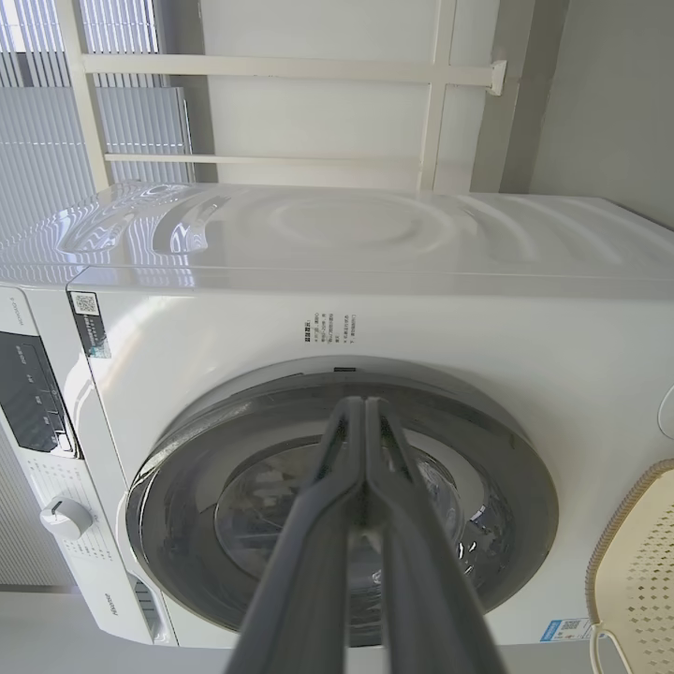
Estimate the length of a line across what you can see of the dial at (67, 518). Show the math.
Physical size: about 5.1 cm
Edges: (50, 502), (82, 533)
Apparent size = sqrt((82 - 50)^2 + (533 - 502)^2) = 45 px
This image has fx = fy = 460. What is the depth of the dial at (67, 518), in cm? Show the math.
Distance = focal length * physical size / apparent size = 460 * 5.1 / 45 = 52.1 cm
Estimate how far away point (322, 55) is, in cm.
102.4
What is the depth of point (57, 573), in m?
1.795
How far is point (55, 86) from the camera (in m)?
1.026
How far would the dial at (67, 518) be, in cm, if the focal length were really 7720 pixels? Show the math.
Distance = focal length * physical size / apparent size = 7720 * 5.1 / 45 = 874.9 cm
